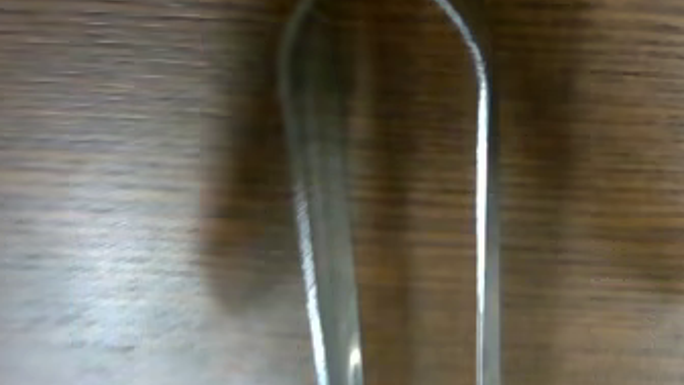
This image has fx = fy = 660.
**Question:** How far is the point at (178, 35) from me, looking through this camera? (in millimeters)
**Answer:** The point at (178, 35) sits about 90 millimeters away.

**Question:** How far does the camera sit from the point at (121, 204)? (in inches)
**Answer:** The point at (121, 204) sits about 4.2 inches away.

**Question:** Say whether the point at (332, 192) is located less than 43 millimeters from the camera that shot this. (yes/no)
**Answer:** no

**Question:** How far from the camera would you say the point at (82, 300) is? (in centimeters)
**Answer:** 11.7 centimeters or so.

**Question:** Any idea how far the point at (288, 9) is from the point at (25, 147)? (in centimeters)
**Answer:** Just about 4.5 centimeters.

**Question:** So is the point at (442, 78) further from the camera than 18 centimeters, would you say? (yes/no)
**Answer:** no

